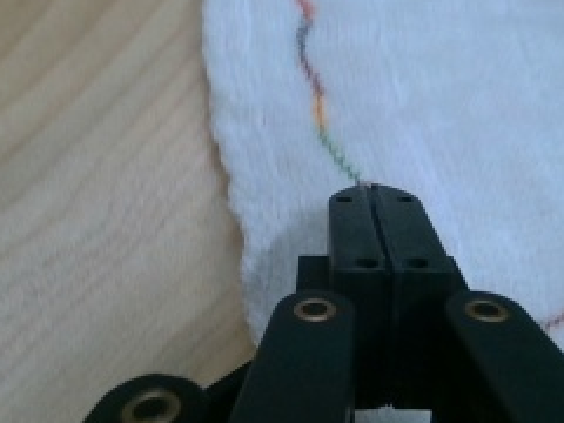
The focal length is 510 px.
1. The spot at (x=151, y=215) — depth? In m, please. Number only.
0.119
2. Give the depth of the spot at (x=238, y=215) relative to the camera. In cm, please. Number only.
12.0
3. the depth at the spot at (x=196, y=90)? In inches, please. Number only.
5.4
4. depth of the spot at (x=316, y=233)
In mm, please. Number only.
100
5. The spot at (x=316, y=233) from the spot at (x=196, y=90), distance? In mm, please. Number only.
59
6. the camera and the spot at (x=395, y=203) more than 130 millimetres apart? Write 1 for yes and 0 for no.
0
